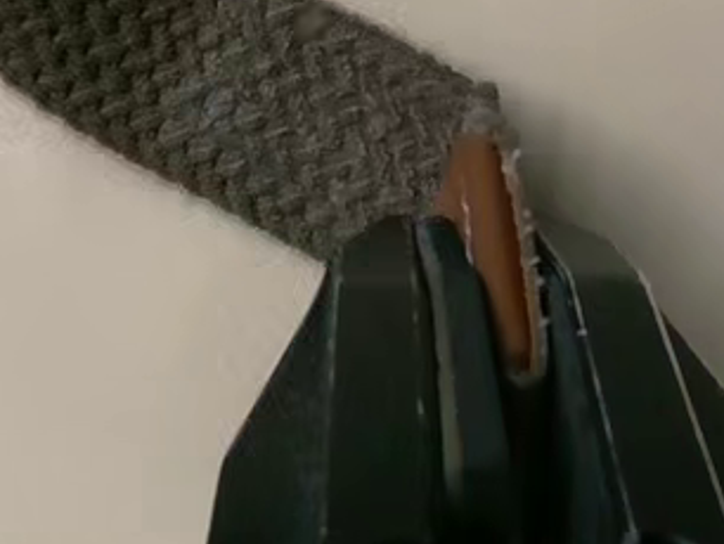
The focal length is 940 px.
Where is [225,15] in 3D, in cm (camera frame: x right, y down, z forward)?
(-1.6, -3.0, 10.9)

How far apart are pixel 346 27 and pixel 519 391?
54 millimetres

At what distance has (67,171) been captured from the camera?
127 millimetres

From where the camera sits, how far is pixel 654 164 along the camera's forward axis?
104mm

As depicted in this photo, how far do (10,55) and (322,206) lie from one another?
0.139ft

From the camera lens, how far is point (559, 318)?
0.072 meters

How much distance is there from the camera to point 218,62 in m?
0.110

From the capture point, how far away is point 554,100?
4.28 inches

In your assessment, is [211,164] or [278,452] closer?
[278,452]

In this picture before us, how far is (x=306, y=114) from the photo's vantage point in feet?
0.355

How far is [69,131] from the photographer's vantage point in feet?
0.413

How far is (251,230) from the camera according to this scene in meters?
0.114

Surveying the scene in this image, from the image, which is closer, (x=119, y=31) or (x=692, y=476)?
(x=692, y=476)

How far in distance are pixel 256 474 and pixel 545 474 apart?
0.073 ft

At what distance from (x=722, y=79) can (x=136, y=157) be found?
7.0cm

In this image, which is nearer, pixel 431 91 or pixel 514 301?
pixel 514 301

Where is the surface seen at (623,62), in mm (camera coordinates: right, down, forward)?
(30, -24, 103)

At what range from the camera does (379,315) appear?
0.070m

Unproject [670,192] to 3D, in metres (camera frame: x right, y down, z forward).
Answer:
(0.035, -0.009, 0.104)

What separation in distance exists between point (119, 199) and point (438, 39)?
47 mm
